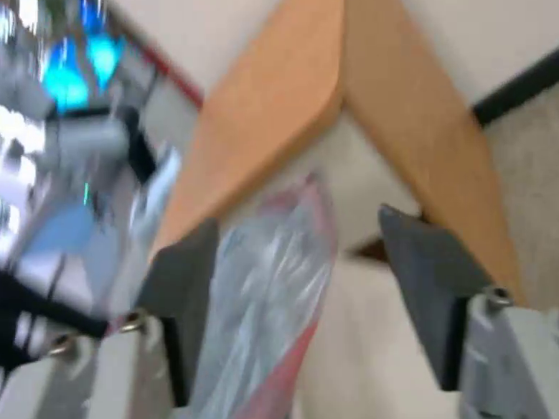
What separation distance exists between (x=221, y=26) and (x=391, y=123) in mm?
446

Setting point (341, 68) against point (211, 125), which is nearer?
point (341, 68)

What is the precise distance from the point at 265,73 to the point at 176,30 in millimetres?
310

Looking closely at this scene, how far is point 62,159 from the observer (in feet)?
5.602

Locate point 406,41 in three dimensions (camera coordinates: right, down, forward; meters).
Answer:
(0.190, -0.189, 0.521)

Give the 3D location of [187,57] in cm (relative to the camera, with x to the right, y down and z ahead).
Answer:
(-19.9, -24.7, 75.0)

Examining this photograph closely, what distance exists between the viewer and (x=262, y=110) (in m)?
0.449

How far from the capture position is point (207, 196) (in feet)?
1.594

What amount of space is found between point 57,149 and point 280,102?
1.692m

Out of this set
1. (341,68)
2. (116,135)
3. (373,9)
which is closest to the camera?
(341,68)

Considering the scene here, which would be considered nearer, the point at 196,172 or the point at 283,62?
the point at 283,62

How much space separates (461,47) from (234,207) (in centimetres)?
51.6

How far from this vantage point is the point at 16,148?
5.045 ft

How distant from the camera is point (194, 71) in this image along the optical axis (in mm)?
770

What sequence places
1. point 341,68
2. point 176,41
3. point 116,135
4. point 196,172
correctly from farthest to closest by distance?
1. point 116,135
2. point 176,41
3. point 196,172
4. point 341,68

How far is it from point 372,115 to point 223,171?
0.212 m

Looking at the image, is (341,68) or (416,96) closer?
(341,68)

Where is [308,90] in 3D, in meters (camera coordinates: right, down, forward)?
(0.029, -0.091, 0.359)

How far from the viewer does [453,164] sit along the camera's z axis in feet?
1.640

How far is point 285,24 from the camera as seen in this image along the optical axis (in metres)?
0.535

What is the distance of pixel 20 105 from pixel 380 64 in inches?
76.69

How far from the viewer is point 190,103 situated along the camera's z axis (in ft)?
3.634

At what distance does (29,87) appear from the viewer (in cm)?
173.9
